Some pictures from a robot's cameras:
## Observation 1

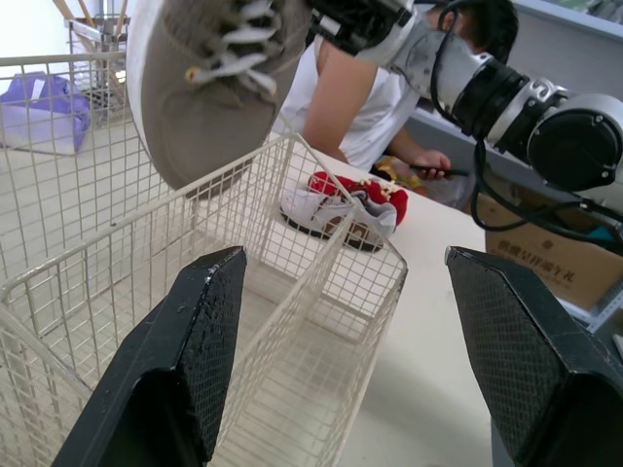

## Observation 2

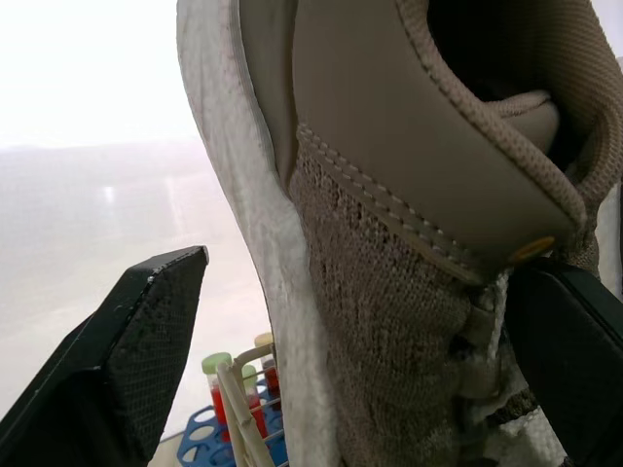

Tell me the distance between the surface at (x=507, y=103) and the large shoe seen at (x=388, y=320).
1.8 inches
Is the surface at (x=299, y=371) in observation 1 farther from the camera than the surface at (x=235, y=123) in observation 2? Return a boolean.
true
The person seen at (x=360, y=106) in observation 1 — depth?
36.3 inches
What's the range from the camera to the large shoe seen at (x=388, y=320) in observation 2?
2.8 inches
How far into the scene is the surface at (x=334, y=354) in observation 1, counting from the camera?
15.1 inches
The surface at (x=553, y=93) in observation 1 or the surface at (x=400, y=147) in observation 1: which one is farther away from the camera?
the surface at (x=400, y=147) in observation 1
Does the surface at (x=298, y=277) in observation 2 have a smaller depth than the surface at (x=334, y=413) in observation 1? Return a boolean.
true
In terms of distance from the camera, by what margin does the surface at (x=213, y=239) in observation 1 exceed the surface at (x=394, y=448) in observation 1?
3.6 inches
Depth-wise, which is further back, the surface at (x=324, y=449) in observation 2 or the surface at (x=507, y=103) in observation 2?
the surface at (x=324, y=449) in observation 2
